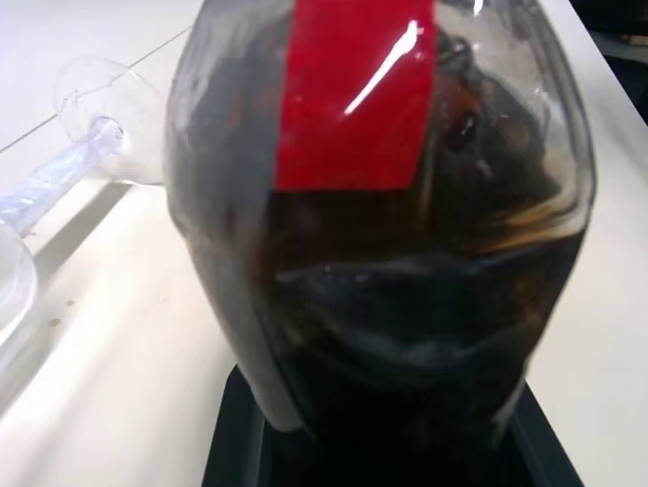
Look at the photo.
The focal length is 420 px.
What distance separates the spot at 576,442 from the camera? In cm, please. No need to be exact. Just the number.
12
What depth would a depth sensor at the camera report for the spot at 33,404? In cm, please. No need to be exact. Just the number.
14
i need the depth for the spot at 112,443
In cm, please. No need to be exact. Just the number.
13
